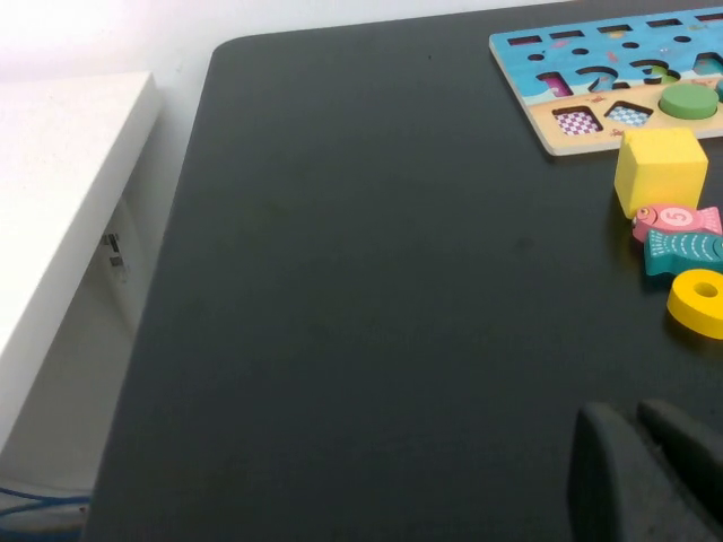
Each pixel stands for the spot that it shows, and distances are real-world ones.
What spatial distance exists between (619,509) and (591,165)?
35.6cm

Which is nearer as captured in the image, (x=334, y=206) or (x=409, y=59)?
(x=334, y=206)

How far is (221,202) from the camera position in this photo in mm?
411

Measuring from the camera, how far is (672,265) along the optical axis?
12.90 inches

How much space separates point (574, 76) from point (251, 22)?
0.936 feet

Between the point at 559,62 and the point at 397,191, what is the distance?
20.2 centimetres

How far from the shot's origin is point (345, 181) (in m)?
0.417

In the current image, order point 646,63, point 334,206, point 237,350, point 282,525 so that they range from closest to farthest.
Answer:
point 282,525, point 237,350, point 334,206, point 646,63

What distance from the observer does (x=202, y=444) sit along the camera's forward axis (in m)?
0.273

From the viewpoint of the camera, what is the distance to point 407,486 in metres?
0.251

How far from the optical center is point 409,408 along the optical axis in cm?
27.8

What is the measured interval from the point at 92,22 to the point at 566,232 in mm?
456

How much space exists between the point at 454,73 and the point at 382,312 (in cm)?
26.9

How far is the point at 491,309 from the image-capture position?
0.319 m

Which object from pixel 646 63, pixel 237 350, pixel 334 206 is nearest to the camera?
pixel 237 350

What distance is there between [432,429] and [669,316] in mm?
122

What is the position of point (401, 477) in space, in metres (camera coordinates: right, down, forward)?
(0.014, 0.074, 0.253)

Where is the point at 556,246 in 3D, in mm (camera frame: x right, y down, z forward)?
(98, -16, 351)

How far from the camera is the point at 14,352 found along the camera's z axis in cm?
34.9

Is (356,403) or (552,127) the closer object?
(356,403)

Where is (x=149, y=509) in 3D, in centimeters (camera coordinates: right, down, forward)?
(-7.8, 8.5, 25.2)

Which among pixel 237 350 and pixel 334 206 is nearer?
pixel 237 350

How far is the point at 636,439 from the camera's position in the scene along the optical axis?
0.097m
